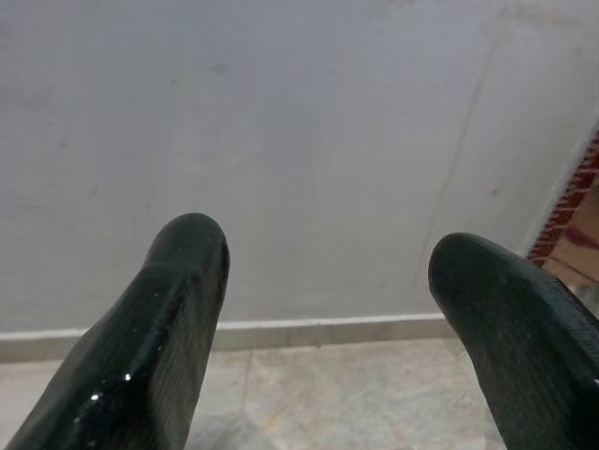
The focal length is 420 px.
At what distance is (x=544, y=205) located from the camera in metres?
0.963

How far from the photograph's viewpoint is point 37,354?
0.957 m

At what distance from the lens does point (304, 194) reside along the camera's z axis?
84.4cm

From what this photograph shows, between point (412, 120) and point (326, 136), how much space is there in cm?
17.1

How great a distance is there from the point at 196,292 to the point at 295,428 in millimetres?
946

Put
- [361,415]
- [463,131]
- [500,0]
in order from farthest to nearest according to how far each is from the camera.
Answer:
[361,415], [463,131], [500,0]

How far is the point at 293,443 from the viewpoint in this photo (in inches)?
34.88

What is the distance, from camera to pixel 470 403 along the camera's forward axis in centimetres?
100.1

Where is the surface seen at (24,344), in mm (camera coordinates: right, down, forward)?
(-617, 269, 938)

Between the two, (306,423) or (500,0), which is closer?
(500,0)

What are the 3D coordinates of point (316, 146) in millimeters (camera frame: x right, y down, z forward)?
(35, -150, 794)

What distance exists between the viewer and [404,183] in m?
0.868

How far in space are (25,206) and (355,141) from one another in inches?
25.66

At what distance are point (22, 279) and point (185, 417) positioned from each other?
0.968 m

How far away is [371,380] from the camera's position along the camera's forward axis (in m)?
1.027

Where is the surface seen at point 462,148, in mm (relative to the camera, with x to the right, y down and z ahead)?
(336, -158, 844)

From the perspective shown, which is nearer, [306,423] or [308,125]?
[308,125]

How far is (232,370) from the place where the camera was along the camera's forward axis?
1.012 m

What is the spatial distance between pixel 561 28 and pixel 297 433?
0.975m

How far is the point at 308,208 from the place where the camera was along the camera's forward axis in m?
0.863

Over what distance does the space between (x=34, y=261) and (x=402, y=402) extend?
87.5 cm

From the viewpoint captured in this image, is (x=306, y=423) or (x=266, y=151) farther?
(x=306, y=423)

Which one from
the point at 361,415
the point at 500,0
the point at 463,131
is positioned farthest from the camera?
the point at 361,415
